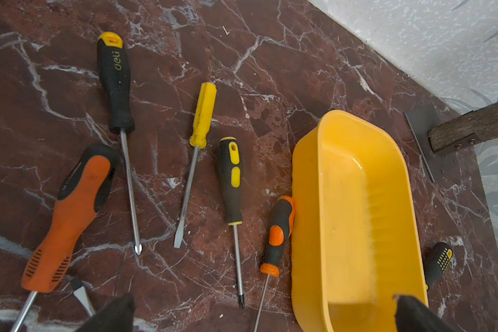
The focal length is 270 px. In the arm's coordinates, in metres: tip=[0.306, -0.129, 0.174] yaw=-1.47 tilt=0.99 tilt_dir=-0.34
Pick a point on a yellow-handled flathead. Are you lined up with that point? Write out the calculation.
Yellow-handled flathead: pixel (202, 115)
Where the gripper would land if lowered vertically: (154, 291)
Offset right in the picture ~ 0.022 m
Offset up in the picture ~ 0.154 m
Picture right, in the arm's axes = (cos(yaw), sin(yaw)) = (cos(-1.47), sin(-1.47)) = (0.101, -0.995)
Picture up, in the arm's axes = (-sin(yaw), cos(yaw)) = (0.995, 0.101)
Move = offset right * picture right + offset up * picture up = 0.022 * (0.101, -0.995) + 0.154 * (0.995, 0.101) = (0.155, -0.006) m
Goal = tip + move = (0.306, -0.129) + (0.155, -0.006) = (0.461, -0.135) m
Distance to move = sqrt(0.155**2 + (-0.006)**2) = 0.155 m
Lined up (within 0.02 m)? 0.155 >= 0.02, so no
